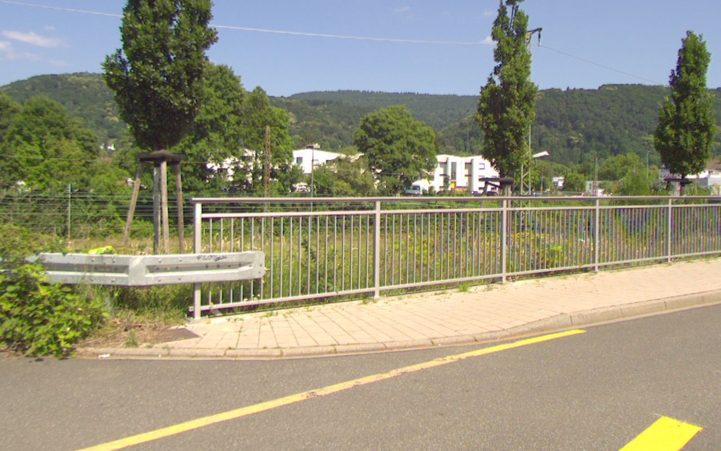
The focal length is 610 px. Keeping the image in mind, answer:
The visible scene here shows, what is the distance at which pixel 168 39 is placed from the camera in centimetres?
802

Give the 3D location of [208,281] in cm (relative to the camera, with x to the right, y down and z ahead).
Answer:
(-176, 61, 700)

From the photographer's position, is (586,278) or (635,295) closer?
(635,295)

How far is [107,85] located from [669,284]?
28.7ft

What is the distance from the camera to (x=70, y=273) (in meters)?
6.19

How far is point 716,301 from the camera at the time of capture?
8.71 m

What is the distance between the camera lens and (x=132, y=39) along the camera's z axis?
7.84m

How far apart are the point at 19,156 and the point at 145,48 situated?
3207 inches

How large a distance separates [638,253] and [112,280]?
10946 mm

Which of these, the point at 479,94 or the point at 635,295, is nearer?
the point at 635,295

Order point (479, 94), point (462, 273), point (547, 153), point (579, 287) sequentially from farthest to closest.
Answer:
point (547, 153), point (479, 94), point (462, 273), point (579, 287)

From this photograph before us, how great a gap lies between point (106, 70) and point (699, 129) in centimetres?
1475

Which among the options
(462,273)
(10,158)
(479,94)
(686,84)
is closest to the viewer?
(462,273)

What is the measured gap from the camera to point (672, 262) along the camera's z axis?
1224 cm

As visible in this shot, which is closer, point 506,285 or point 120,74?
point 120,74

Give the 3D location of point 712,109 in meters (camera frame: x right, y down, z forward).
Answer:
(9.12, -2.92, 16.08)

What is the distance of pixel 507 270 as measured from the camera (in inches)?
380

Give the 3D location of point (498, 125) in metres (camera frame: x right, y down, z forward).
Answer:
(2.78, -1.96, 12.33)

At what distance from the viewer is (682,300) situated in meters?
8.50

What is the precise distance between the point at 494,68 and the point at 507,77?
880mm

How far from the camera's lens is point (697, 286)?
369 inches

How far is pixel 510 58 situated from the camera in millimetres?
12397

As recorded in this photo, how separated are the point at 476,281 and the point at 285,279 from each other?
3.60m
